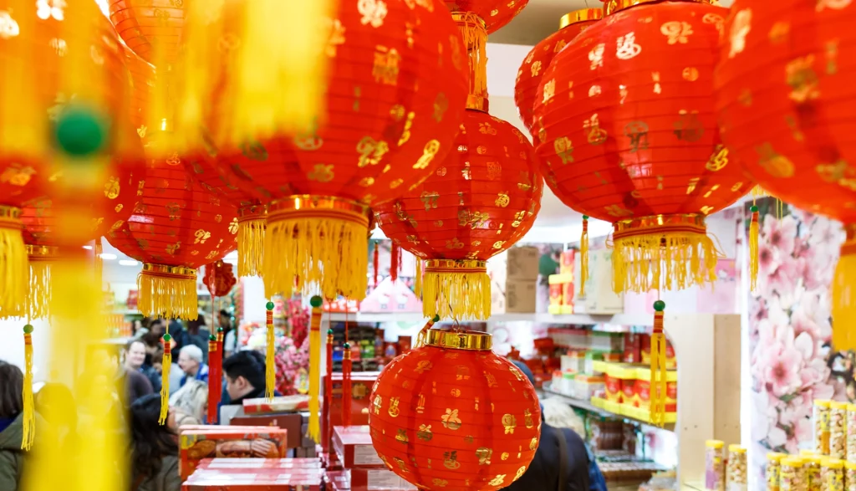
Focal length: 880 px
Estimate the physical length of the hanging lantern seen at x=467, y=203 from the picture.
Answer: around 0.49 metres
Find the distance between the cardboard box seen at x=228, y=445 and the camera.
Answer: around 2.76 metres
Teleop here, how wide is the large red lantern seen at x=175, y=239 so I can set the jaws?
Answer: around 0.25 metres
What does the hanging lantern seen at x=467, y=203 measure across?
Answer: around 0.26 metres
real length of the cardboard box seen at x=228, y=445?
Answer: around 0.34 metres
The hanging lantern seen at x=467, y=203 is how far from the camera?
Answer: around 1.40 metres
